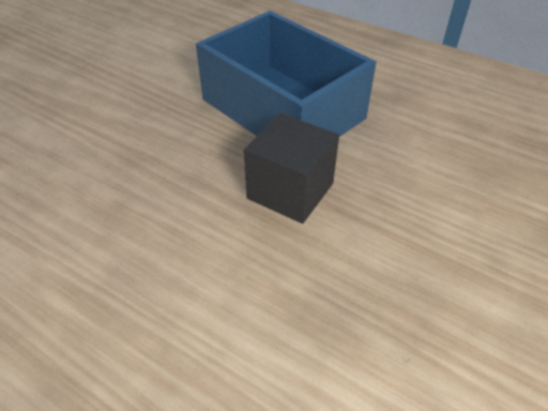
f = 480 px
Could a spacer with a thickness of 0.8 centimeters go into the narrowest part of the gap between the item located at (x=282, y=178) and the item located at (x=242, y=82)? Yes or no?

no

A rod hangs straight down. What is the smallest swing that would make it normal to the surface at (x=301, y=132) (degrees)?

0

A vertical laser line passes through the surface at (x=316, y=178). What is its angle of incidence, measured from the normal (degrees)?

90

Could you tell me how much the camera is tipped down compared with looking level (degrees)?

47

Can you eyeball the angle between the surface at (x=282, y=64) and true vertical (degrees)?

0

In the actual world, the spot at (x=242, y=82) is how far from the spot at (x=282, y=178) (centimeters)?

11.9

